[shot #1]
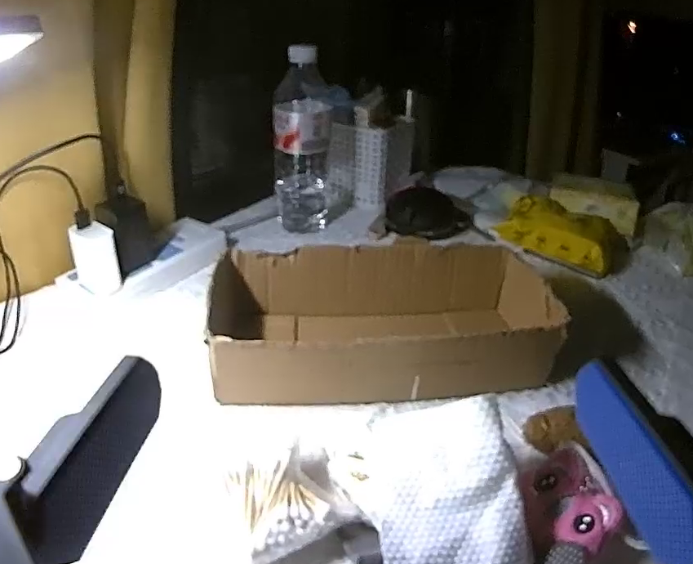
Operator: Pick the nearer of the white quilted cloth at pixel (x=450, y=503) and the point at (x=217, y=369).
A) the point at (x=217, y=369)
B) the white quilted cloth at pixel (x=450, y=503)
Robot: B
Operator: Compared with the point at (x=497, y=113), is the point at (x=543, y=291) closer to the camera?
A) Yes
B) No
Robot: A
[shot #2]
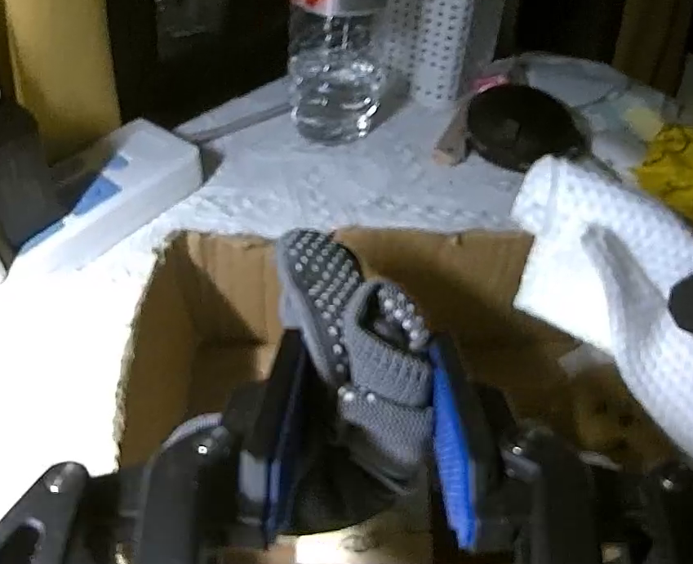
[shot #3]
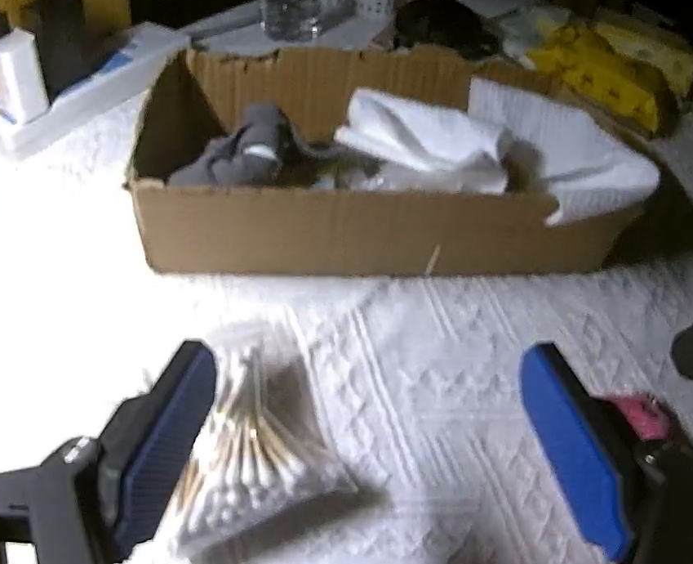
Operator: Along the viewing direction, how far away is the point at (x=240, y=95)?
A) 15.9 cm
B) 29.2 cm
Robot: B
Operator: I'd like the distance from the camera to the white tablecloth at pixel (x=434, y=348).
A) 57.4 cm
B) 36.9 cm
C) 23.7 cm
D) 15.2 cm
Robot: C
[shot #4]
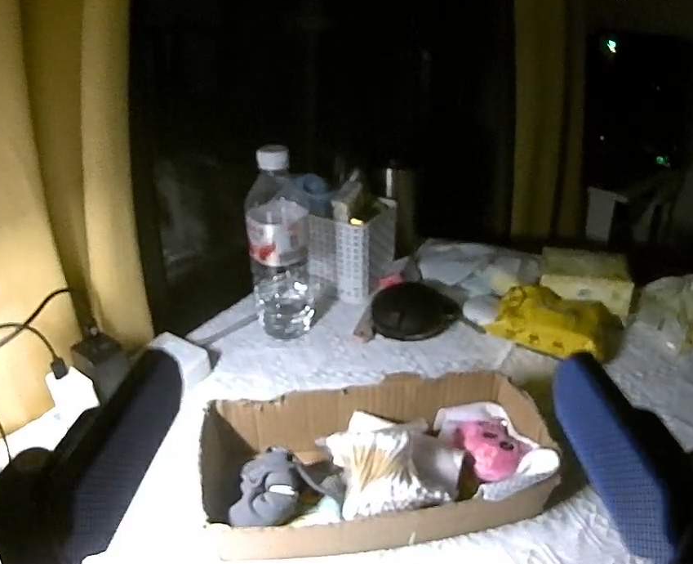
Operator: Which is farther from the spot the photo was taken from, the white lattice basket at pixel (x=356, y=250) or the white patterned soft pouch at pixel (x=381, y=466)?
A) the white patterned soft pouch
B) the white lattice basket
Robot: B
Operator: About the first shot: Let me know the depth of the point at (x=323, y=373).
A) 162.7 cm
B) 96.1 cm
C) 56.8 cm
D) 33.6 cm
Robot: D
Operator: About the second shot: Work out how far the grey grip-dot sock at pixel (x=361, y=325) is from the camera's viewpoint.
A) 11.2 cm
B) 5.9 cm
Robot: A
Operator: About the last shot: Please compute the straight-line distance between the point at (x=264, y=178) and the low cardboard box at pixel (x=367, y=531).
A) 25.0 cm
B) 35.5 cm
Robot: B
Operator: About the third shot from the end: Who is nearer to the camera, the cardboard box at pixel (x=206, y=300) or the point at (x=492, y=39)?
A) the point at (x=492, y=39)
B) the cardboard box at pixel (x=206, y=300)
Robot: B
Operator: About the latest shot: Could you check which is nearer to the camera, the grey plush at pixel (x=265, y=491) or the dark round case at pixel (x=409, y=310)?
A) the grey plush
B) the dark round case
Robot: A
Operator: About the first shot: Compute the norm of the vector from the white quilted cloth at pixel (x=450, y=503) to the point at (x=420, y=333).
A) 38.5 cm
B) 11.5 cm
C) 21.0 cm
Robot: C
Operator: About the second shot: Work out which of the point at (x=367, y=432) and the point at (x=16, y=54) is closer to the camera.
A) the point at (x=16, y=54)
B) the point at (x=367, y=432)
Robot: B
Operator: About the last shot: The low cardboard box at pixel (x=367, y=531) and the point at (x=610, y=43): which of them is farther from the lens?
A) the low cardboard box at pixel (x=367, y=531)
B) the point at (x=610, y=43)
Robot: B
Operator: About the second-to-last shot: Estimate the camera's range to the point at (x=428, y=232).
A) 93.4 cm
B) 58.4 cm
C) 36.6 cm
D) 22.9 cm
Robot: D
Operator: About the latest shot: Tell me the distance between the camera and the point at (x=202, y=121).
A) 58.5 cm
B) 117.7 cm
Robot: A
